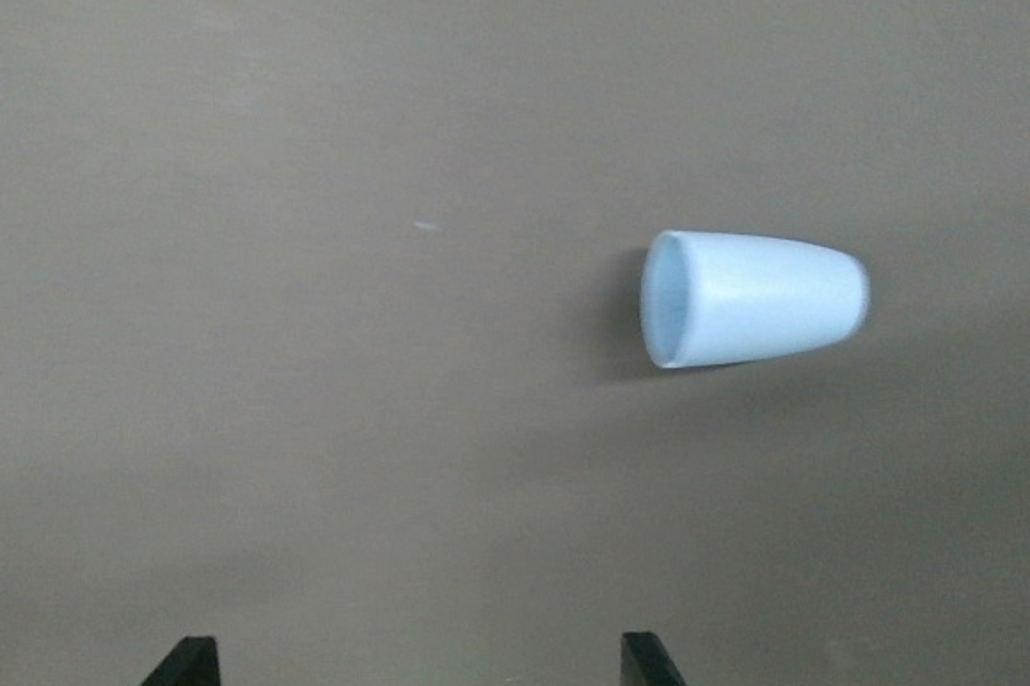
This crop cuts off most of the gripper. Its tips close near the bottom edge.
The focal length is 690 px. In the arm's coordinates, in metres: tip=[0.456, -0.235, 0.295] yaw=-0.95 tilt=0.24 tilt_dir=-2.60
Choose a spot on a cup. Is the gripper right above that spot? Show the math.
Cup: pixel (723, 295)
Going straight down, the gripper lands at: (459, 364)
Error right in the image ~ 0.141 m
Error up in the image ~ 0.054 m
Image right, in the arm's axes = (cos(yaw), sin(yaw)) = (cos(-0.95), sin(-0.95)) = (0.582, -0.813)
Image up, in the arm's axes = (-sin(yaw), cos(yaw)) = (0.813, 0.582)
Move = error right * image right + error up * image up = 0.141 * (0.582, -0.813) + 0.054 * (0.813, 0.582) = (0.126, -0.083) m
New position = tip + move = (0.456, -0.235) + (0.126, -0.083) = (0.582, -0.318) m
Length of the move = sqrt(0.126**2 + (-0.083)**2) = 0.151 m
Lined up (within 0.02 m)? 0.151 >= 0.02, so no
